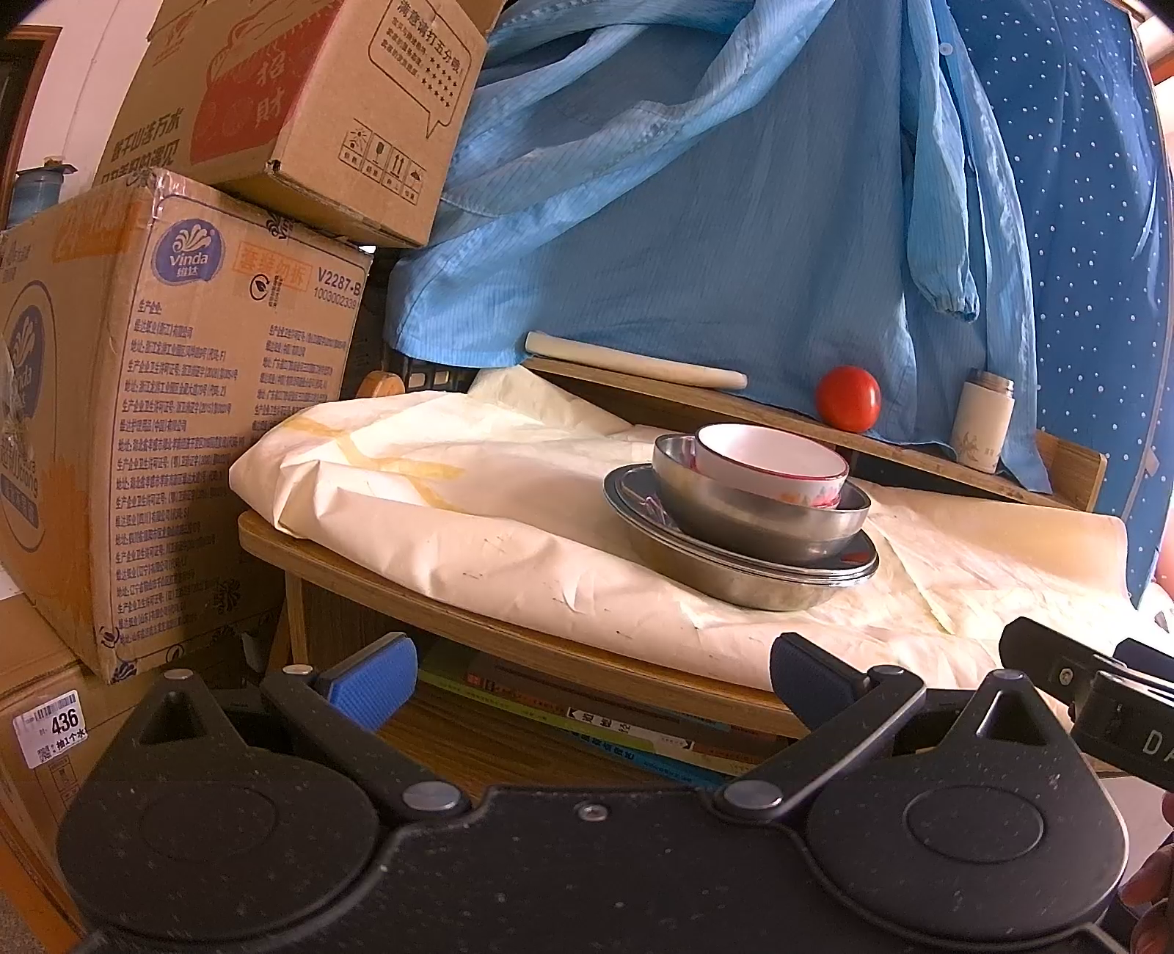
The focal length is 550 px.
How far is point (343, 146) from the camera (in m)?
0.24
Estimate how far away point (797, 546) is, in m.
0.25
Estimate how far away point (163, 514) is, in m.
0.23
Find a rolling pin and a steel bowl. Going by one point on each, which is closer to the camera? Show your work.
Rolling pin: at (544, 346), depth ≈ 53.5 cm
Steel bowl: at (752, 525), depth ≈ 25.5 cm
Comparison: 25.5 < 53.5
Closer: steel bowl
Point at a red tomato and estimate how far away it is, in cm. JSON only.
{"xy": [850, 392], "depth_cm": 49.2}
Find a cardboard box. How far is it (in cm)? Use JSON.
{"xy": [169, 319], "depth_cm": 20.3}
